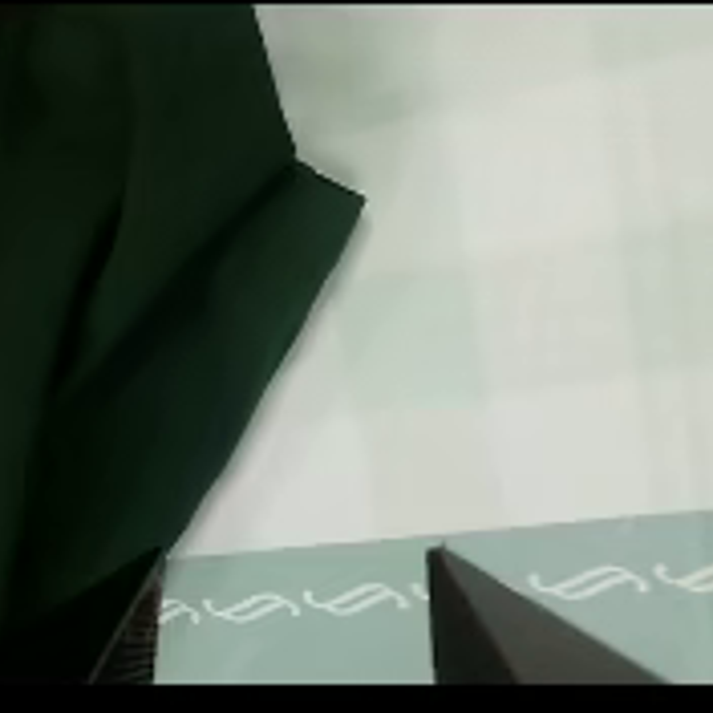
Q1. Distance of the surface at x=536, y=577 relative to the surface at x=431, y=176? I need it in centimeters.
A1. I'd say 12.6 cm.

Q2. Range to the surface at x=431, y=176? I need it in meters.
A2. Roughly 0.271 m from the viewpoint.

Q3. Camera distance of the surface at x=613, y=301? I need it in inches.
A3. Roughly 10.5 in.

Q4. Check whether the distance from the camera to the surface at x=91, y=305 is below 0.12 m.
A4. No

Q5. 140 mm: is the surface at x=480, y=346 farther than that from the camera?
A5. Yes

